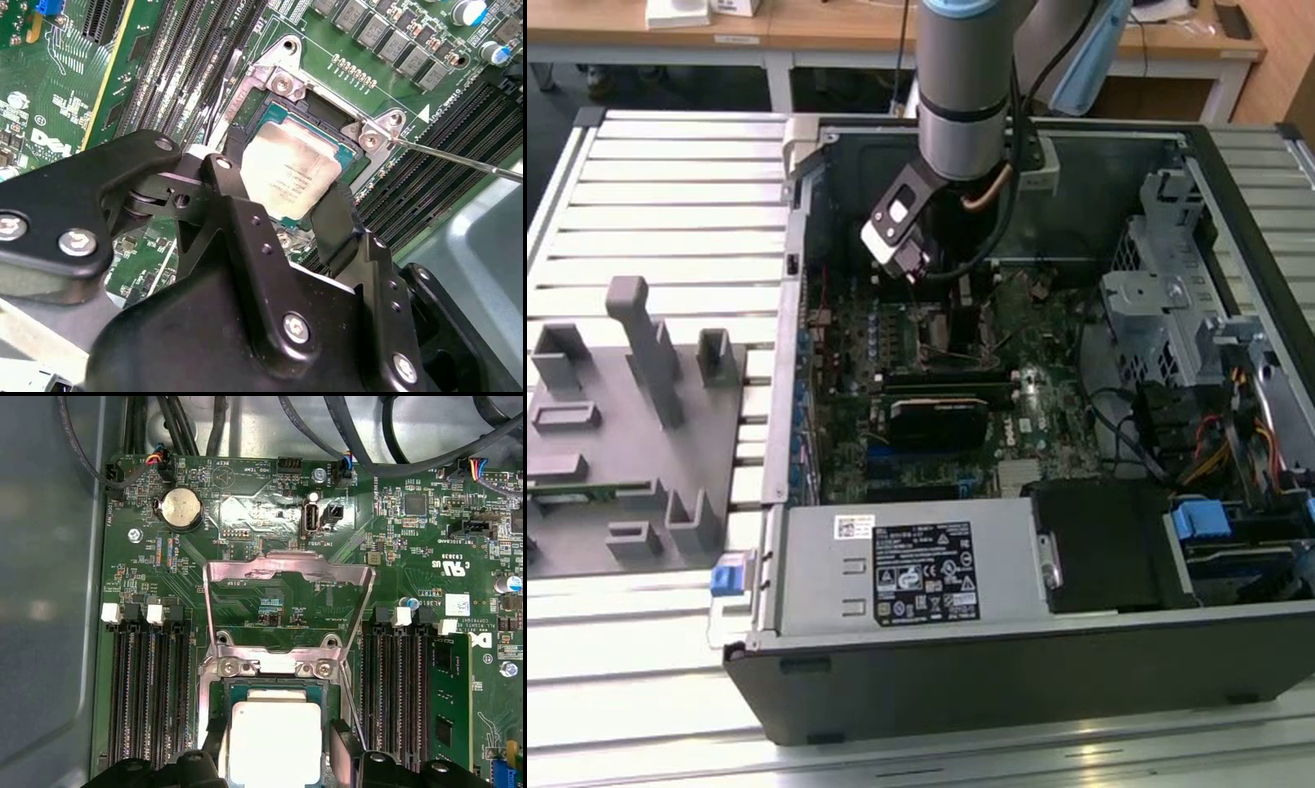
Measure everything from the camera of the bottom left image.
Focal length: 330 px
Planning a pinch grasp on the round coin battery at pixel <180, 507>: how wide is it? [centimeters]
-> 2 cm
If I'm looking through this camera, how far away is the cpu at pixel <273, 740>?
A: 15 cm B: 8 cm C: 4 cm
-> A
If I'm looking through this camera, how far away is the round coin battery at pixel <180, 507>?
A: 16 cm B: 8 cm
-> A
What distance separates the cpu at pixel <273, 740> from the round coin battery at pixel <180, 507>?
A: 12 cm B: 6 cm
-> A
